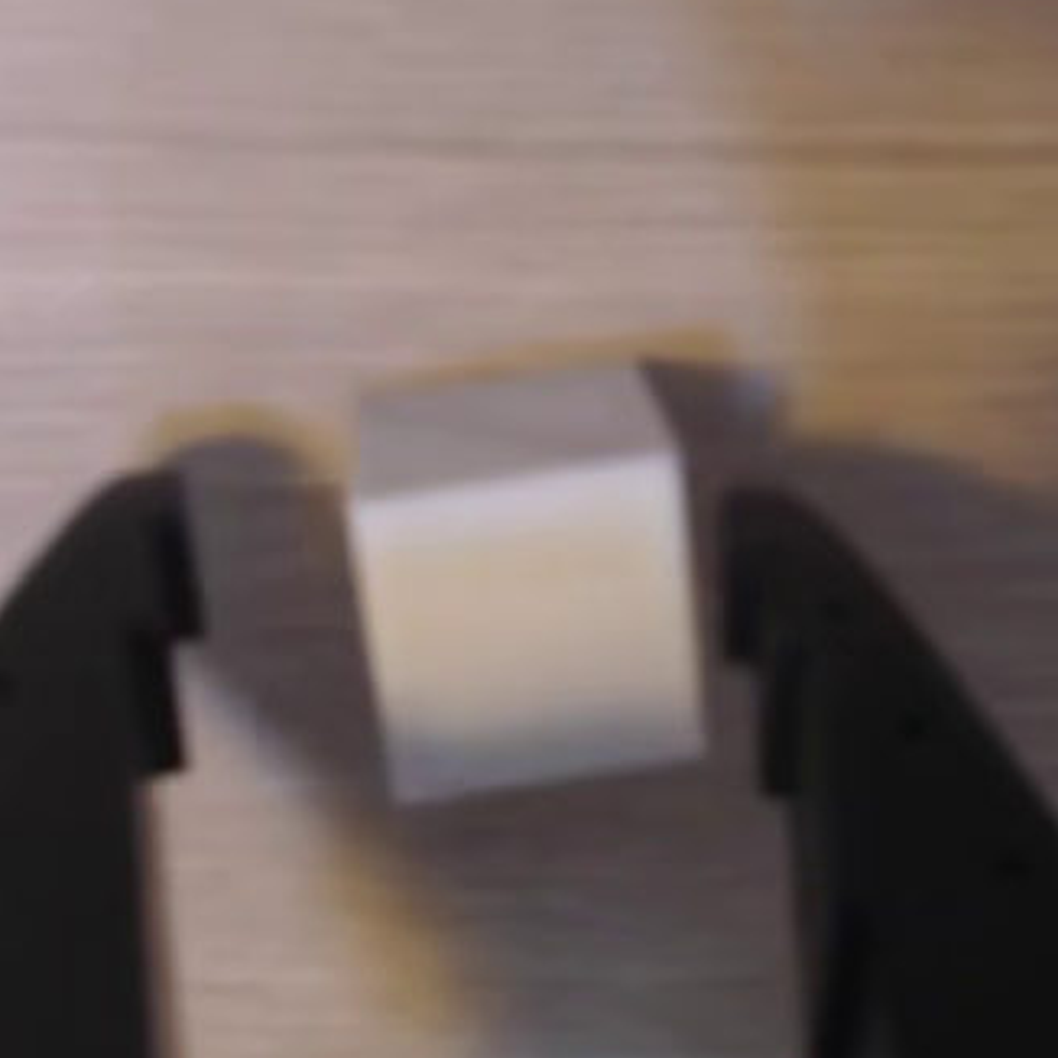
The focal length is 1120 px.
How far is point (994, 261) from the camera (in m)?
0.119
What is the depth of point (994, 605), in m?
0.128
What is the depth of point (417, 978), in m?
0.132
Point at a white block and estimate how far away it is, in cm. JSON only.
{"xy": [520, 517], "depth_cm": 9.7}
